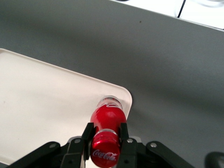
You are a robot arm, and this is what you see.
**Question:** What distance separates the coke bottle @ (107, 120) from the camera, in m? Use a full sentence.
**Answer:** The coke bottle @ (107, 120) sits 0.15 m from the camera.

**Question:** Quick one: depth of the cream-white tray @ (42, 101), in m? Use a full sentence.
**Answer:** The cream-white tray @ (42, 101) has a depth from the camera of 0.33 m.

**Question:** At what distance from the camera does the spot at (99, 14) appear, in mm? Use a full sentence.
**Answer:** The camera is separated from the spot at (99, 14) by 330 mm.

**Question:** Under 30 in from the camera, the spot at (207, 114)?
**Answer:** Yes

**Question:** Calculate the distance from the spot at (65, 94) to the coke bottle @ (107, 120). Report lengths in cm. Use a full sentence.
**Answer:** The actual distance between the spot at (65, 94) and the coke bottle @ (107, 120) is close to 21 cm.

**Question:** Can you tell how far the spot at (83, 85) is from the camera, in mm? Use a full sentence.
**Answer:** The distance between the lens and the spot at (83, 85) is 325 mm.

